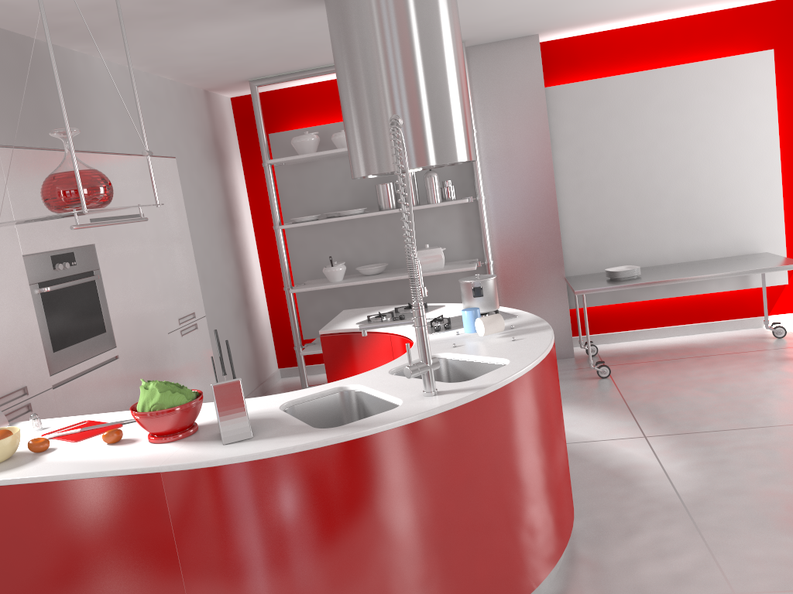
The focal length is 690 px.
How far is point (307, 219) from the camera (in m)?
5.457
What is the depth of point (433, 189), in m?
5.178
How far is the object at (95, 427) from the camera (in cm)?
244.5
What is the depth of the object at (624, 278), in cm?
515.6
